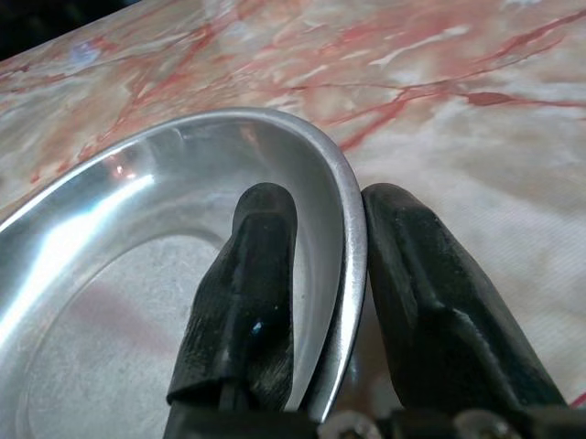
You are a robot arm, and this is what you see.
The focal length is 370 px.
(1) depth from camera for the point at 226,419
No need to be exact.
Solution: 0.05 metres.
(2) Say how much deeper the point at 484,58 sits than the point at 251,132. No need to be exact.
Solution: 0.06 metres.
(3) Which lies at the greater depth: the point at 302,91 or the point at 405,109?
Solution: The point at 302,91.
